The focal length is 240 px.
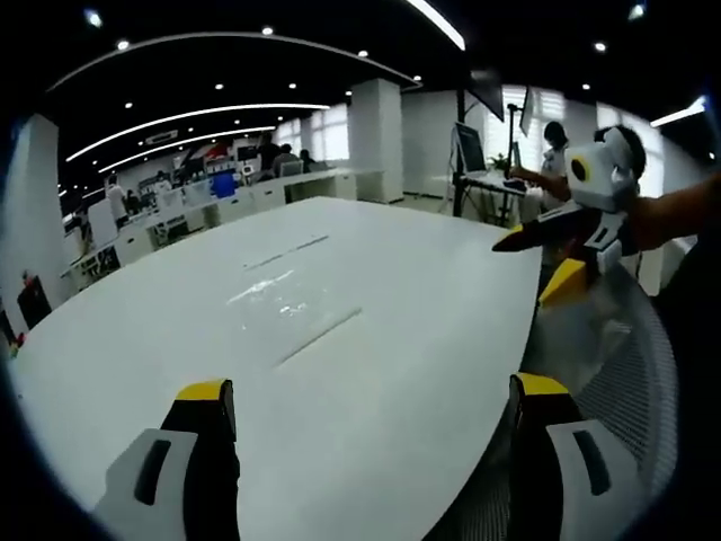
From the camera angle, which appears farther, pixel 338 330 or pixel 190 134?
pixel 190 134

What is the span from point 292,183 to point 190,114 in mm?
3476

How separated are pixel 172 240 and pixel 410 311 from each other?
14.567 feet

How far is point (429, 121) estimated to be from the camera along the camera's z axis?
4.353m

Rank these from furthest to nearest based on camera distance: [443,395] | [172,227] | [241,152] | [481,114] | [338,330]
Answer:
1. [241,152]
2. [481,114]
3. [172,227]
4. [338,330]
5. [443,395]

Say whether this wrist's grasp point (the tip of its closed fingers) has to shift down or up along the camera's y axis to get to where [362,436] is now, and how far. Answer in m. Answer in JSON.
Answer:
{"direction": "down", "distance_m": 0.113}

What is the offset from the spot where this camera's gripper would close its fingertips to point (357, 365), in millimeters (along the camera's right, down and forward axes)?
(-10, 68, 160)

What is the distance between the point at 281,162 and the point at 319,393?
4.231 meters

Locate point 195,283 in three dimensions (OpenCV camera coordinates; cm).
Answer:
(-42.8, 3.0, 48.3)

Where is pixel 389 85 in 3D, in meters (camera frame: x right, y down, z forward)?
(0.446, -3.817, 3.805)

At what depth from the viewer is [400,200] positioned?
4.886m

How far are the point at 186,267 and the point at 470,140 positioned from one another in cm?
121.4

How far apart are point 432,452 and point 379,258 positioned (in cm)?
43.8

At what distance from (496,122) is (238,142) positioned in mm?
6590

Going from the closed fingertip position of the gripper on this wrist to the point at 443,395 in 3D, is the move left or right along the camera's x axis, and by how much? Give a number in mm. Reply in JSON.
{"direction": "right", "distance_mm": 88}

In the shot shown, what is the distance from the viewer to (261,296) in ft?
1.402

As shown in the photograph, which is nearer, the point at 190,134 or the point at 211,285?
the point at 211,285

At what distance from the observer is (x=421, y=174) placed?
4917mm

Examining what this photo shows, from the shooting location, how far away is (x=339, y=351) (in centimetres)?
30.7

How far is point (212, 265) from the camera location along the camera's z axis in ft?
1.869

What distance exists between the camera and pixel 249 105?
12.882 feet

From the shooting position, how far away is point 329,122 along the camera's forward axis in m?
5.183

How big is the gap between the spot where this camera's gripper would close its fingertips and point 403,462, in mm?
139

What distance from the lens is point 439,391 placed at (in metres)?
0.240

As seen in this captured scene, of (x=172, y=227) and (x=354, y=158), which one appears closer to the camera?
(x=172, y=227)

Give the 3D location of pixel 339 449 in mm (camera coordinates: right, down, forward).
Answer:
(-27, 172, 183)

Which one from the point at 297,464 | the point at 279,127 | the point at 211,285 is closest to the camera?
the point at 297,464
